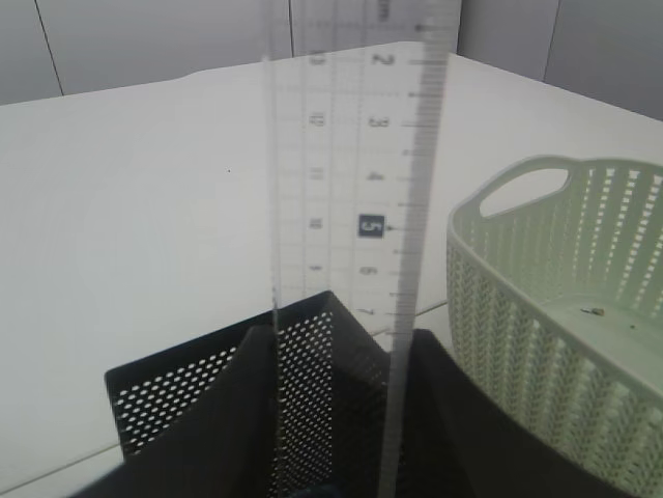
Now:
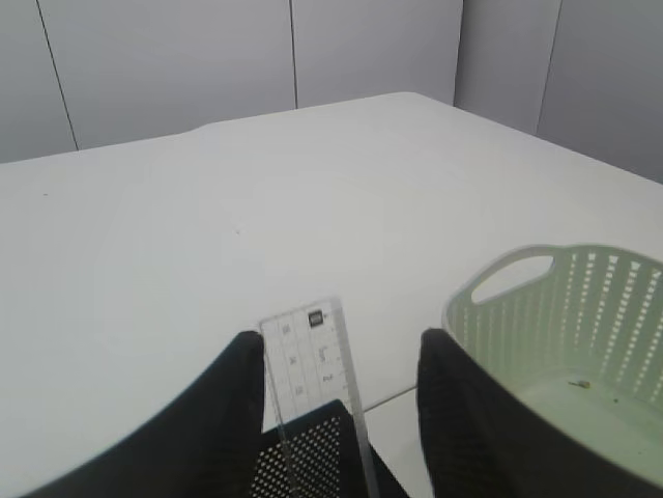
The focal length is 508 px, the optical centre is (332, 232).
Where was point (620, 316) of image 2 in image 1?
[638, 237]
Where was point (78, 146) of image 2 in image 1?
[63, 92]
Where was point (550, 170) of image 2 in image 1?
[559, 109]
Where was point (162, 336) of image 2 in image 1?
[148, 270]
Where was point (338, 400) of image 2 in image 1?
[330, 291]
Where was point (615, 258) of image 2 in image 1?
[636, 173]
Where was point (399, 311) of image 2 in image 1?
hidden
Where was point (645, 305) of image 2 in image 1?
out of view
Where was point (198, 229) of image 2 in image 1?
[188, 169]
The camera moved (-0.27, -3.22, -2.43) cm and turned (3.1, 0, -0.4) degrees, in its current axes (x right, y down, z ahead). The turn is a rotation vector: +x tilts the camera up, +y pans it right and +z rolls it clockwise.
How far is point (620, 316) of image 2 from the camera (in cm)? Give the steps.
In image 1: (638, 237)
Lens distortion: small
Without the rotation = (638, 237) rotated by (-3.1, 0, 0.4) degrees = (639, 267)
Parallax in y = 267 − 316 = -49 px
Pixels from centre = 267 − 232 = 35 px
Depth = (focal length × move down − pixels from centre × move ahead) ÷ parallax = (508 × (-3.22) − 35 × (-2.43)) ÷ (-49) = (-1635.76 − (-85.05)) ÷ (-49) = -1550.71 ÷ (-49) = 31.6 cm
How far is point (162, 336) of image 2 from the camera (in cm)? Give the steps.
In image 1: (148, 270)
Lens distortion: small
Without the rotation = (148, 270) rotated by (-3.1, 0, 0.4) degrees = (147, 296)
Parallax in y = 296 − 336 = -40 px
Pixels from centre = 296 − 232 = 64 px
Depth = (focal length × move down − pixels from centre × move ahead) ÷ parallax = (508 × (-3.22) − 64 × (-2.43)) ÷ (-40) = (-1635.76 − (-155.52)) ÷ (-40) = -1480.24 ÷ (-40) = 37.0 cm
